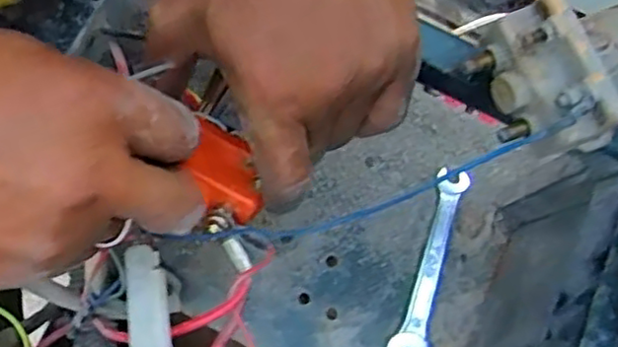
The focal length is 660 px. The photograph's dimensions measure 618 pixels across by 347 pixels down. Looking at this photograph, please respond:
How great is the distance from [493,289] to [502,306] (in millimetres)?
22

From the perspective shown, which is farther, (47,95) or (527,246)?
(527,246)

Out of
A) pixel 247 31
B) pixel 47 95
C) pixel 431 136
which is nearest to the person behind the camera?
pixel 47 95

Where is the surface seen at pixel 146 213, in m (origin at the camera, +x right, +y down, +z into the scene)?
(-0.055, 0.013, 0.221)

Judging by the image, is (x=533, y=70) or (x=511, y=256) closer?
(x=533, y=70)

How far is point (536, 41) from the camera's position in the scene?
0.253 m

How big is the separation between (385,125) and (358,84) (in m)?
0.038

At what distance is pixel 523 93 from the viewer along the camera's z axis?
0.256 m

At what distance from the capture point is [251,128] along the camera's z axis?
0.258 metres

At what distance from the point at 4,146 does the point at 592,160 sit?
0.247 metres

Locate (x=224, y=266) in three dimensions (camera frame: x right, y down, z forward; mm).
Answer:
(-51, 55, 397)

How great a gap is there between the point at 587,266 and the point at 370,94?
11.8 centimetres

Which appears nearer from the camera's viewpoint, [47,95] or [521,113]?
[47,95]

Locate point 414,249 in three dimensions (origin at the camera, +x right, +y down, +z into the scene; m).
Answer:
(0.062, 0.045, 0.403)

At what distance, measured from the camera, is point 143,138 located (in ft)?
0.710

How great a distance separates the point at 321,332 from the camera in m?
0.386

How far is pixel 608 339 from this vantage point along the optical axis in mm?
270

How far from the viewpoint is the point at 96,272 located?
0.319 m

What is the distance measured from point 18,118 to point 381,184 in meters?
0.261

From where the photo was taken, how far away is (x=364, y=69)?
26.0cm

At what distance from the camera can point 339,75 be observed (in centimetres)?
25.8

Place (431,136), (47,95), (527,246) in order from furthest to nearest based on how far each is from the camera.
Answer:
(431,136)
(527,246)
(47,95)

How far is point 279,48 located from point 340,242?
181mm
